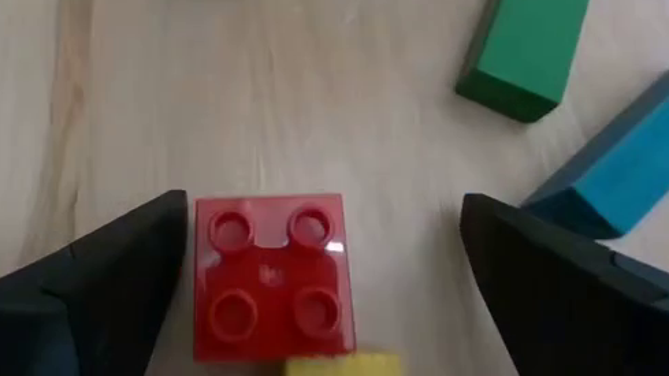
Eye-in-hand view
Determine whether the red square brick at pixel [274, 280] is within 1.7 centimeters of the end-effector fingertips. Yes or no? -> no
